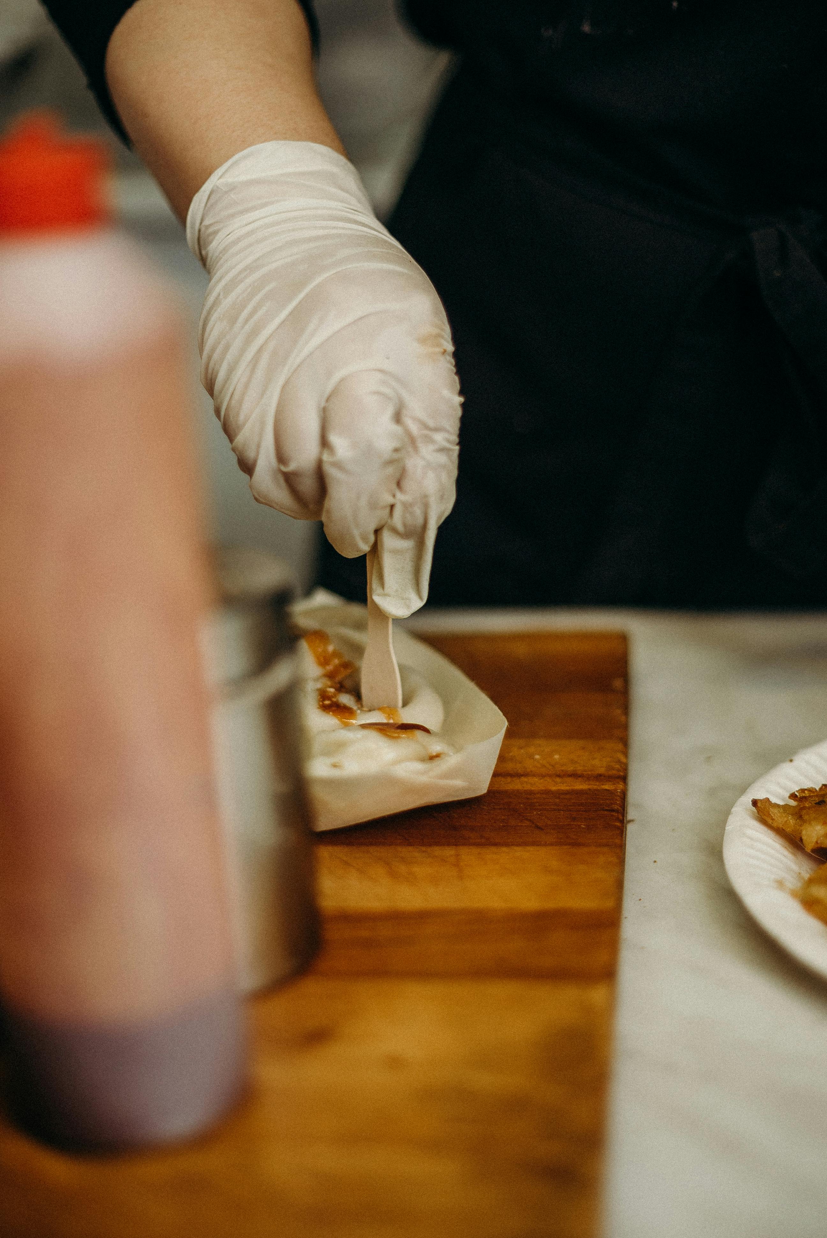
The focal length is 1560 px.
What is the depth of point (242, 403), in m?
0.60
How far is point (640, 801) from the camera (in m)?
0.62
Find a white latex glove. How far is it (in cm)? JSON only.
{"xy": [328, 358], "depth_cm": 57.1}
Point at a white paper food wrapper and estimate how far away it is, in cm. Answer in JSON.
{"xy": [405, 777], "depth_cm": 56.8}
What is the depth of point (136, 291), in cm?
36.9
